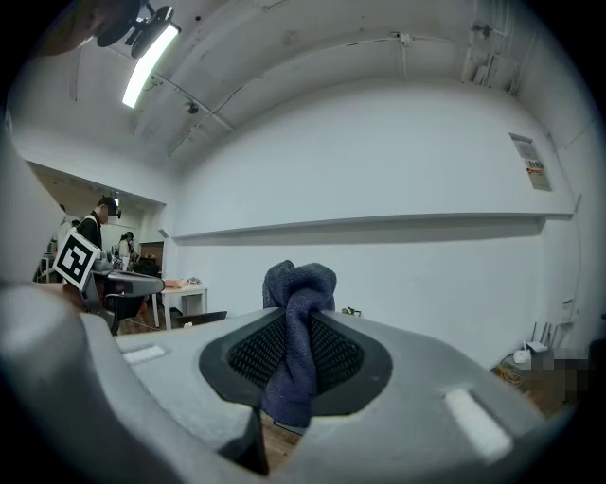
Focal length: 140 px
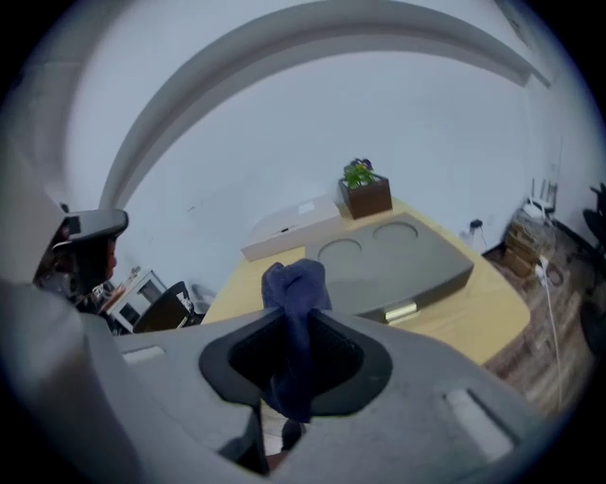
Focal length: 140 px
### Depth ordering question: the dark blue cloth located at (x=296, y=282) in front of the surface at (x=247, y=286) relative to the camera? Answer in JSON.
{"value": true}

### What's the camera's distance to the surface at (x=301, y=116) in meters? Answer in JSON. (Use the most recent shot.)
{"value_m": 0.429}

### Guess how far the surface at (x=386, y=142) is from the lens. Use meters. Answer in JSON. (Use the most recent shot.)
{"value_m": 0.446}

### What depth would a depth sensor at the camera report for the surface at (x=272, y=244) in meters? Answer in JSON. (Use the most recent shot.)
{"value_m": 0.417}

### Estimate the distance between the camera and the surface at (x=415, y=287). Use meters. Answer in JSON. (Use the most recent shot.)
{"value_m": 0.142}

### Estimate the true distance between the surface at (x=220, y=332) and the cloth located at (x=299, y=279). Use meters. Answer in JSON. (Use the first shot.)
{"value_m": 0.063}

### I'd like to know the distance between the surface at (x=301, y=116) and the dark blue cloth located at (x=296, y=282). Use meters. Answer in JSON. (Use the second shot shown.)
{"value_m": 0.589}

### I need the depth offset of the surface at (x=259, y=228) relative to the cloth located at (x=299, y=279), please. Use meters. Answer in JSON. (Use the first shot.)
{"value_m": 1.184}

